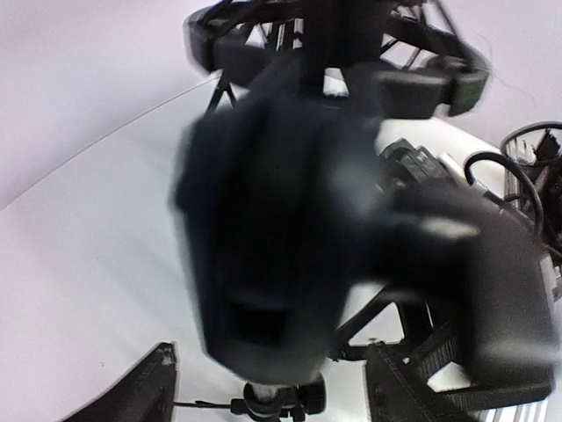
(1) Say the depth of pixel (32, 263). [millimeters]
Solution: roughly 320 mm
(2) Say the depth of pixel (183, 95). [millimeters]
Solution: roughly 635 mm
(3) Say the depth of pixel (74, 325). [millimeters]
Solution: roughly 271 mm
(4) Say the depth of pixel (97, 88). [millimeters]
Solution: roughly 485 mm
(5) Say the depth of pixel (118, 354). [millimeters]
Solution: roughly 256 mm
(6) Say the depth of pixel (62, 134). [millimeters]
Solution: roughly 465 mm
